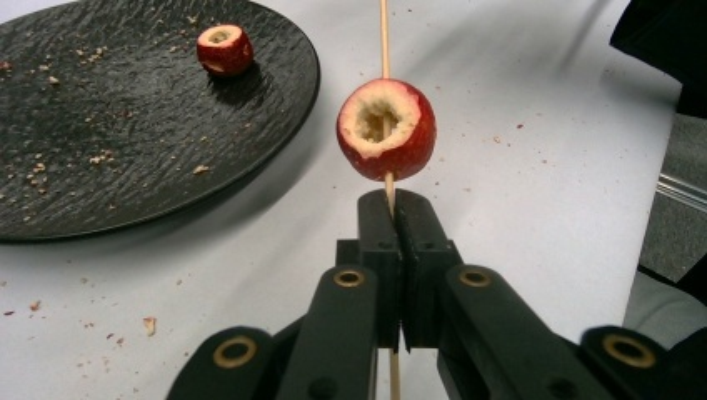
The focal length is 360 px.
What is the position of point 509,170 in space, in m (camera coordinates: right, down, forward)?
(0.082, -0.016, 0.191)

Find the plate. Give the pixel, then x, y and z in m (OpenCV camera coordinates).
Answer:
(125, 125), at (-0.120, -0.039, 0.189)

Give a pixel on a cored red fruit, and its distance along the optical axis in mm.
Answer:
(386,129), 99 mm

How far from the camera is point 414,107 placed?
3.69 inches

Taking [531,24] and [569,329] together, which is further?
[531,24]

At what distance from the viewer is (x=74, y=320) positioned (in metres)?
0.136

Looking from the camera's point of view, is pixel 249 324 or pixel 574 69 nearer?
pixel 249 324

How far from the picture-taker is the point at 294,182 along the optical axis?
0.596ft

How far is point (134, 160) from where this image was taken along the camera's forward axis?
0.172 meters

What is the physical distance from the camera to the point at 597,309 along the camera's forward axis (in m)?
0.145

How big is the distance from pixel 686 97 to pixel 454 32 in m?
0.163

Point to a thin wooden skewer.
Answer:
[384, 42]

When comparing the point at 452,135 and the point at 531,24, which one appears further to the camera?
the point at 531,24

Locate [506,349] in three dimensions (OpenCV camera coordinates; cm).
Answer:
(2.2, 2.2, 5.3)

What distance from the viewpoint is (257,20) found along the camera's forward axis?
241 mm

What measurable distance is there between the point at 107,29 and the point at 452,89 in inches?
9.07

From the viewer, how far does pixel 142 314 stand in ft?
0.454

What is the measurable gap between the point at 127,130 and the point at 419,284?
0.180 metres

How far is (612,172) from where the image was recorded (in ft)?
0.632

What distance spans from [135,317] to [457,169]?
16.0 cm
